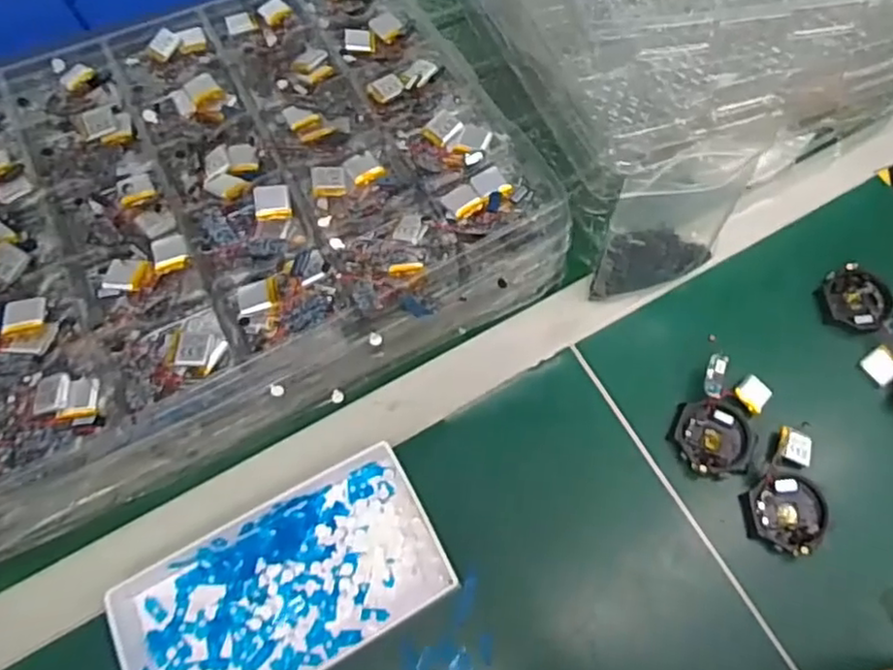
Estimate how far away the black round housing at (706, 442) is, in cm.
44.6
